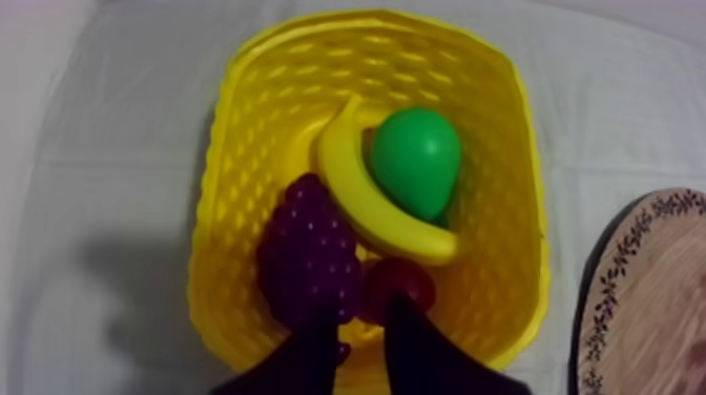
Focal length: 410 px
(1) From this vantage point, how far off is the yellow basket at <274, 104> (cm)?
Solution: 30.1
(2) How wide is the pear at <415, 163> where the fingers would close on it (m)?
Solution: 0.068
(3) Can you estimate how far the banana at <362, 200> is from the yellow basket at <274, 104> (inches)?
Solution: 3.9
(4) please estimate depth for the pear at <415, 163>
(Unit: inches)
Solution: 11.3
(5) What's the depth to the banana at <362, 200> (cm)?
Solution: 29.2
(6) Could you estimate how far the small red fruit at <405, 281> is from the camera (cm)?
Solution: 27.0
